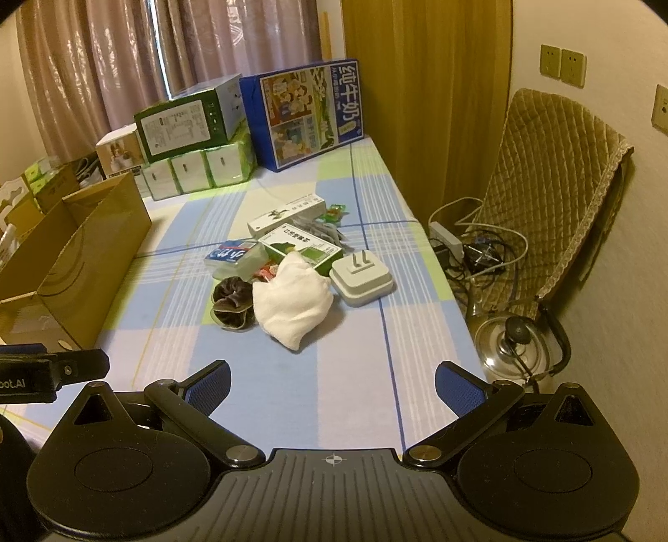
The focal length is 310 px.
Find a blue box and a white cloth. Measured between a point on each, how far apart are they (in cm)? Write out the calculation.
Blue box: pixel (304, 111), depth ≈ 61.8 cm
White cloth: pixel (291, 303), depth ≈ 32.5 cm
Difference across the image ≈ 41.0 cm
Depth difference = 61.8 - 32.5 = 29.3 cm
Distance = √(difference across the image² + depth difference²) = √(41.0² + 29.3²) = 50.4 cm
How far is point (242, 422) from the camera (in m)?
0.277
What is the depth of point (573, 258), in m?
0.546
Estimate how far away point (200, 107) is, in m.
0.519
